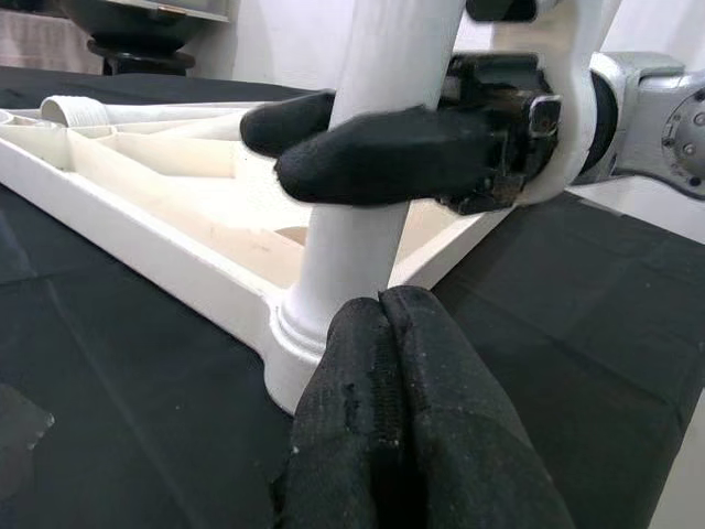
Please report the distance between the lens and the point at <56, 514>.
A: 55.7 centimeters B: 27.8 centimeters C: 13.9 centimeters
C

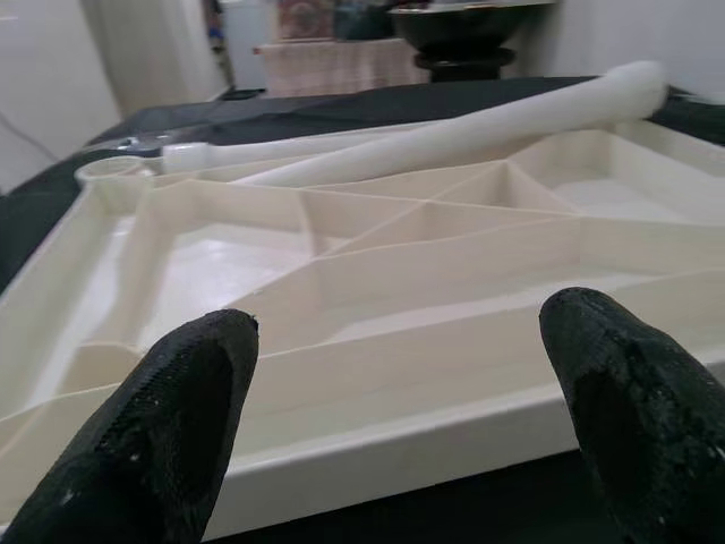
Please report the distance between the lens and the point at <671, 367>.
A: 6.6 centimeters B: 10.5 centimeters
A

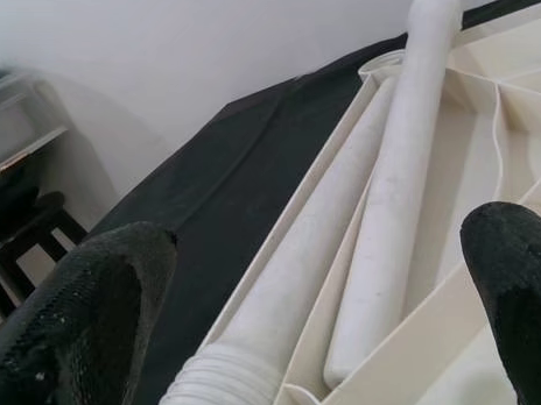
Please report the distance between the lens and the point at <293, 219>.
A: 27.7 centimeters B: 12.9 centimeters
A

